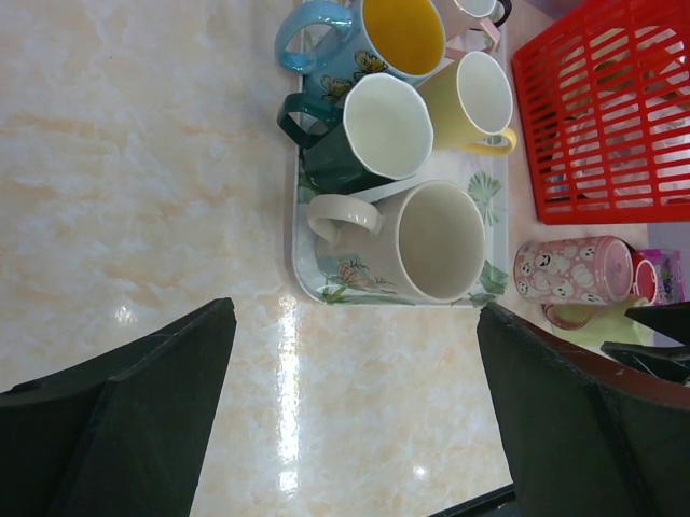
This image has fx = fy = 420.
The remaining forward travel before the fingers are even with the beige mug at (413,248) is 18.1 cm.
The gripper's remaining advance to be level with the green handle is 20.2 cm.
Depth-wise, along the approach, the pink floral mug at (585,271) lies in front of the fingers by 23.2 cm.
The forward distance from the fingertips along the gripper's axis to the dark green mug at (372,142) is 21.3 cm.
Aligning the TCP with the green handle requires a shift to the left.
Laterally, the beige mug at (413,248) lies away from the gripper tips by 5.6 cm right.
Measured against the claw, the yellow mug at (478,86) lies right.
To bring the tool in line with the dark green mug at (372,142), nudge it right.
